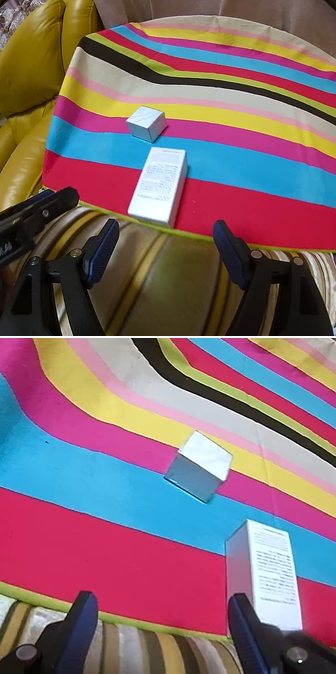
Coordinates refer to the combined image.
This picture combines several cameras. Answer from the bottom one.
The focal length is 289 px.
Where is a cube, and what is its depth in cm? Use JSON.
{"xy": [200, 466], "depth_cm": 22.8}
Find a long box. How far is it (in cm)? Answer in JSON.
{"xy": [268, 577], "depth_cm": 18.8}
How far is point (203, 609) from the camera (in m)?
0.20
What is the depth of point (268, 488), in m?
0.30
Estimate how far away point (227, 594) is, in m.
0.21
